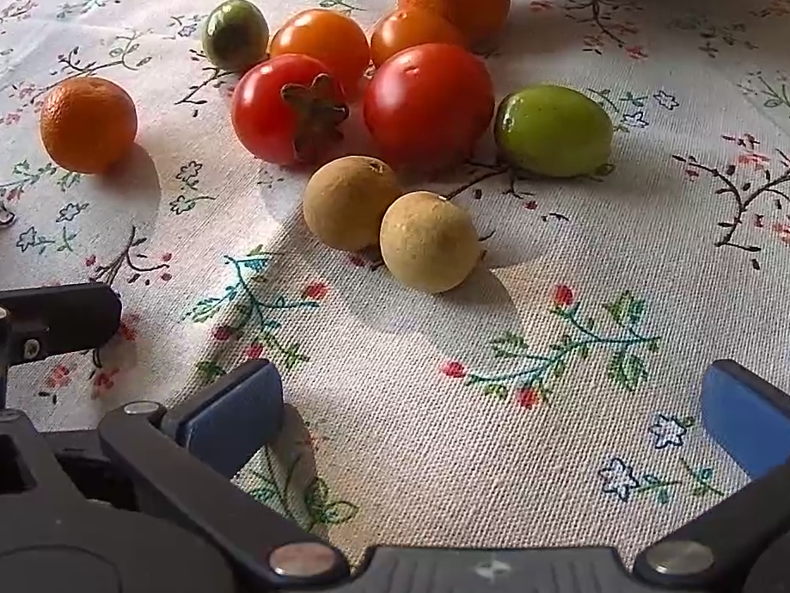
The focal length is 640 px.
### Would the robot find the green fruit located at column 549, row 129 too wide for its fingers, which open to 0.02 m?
yep

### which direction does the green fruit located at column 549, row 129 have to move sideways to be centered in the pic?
left

